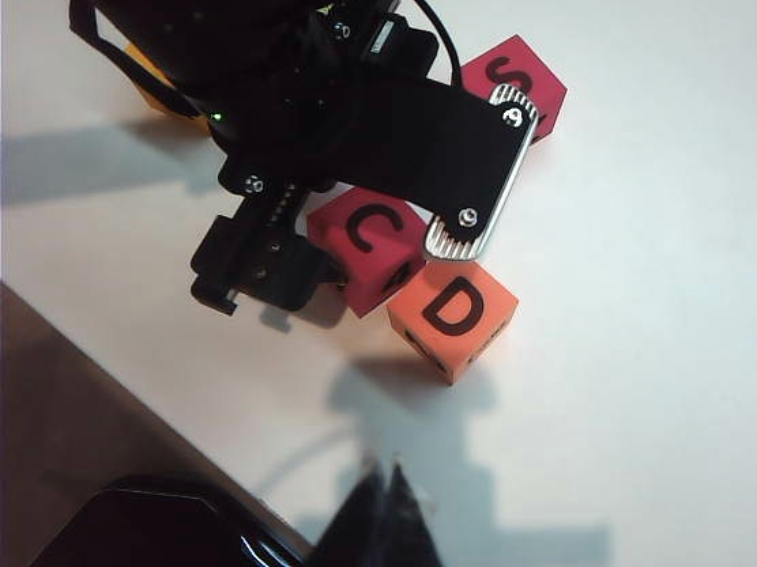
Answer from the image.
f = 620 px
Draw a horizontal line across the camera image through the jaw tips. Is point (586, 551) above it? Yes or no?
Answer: No.
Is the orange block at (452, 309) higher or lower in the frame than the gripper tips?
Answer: Higher.
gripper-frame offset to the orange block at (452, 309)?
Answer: Right 1.0 cm, down 12.0 cm, forward 19.6 cm.
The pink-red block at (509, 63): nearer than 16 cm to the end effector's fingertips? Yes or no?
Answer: No.
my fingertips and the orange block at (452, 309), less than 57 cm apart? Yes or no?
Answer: Yes.
